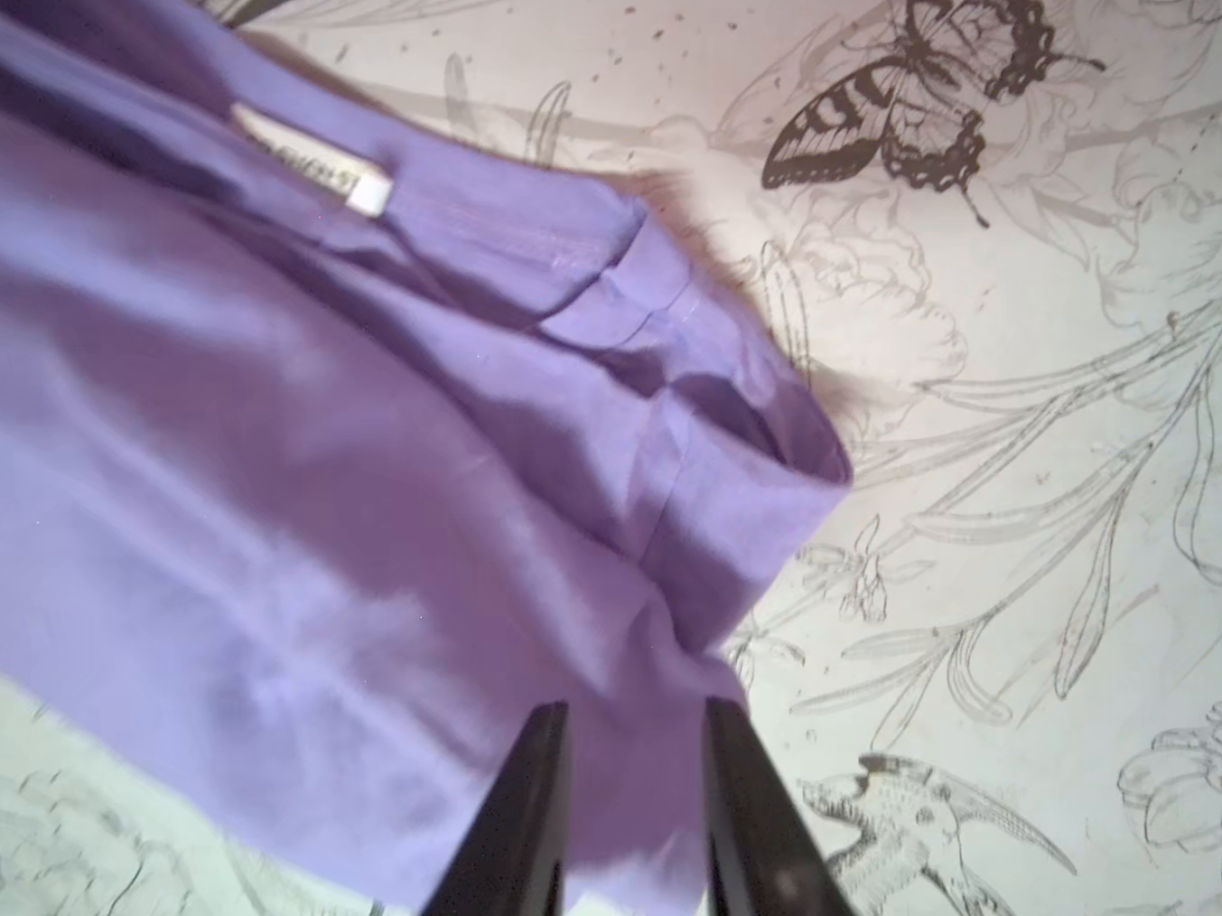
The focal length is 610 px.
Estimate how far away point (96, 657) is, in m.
0.162
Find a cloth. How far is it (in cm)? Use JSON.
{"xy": [472, 379], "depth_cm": 18.4}
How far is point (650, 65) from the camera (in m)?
0.165
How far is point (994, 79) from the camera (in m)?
0.165
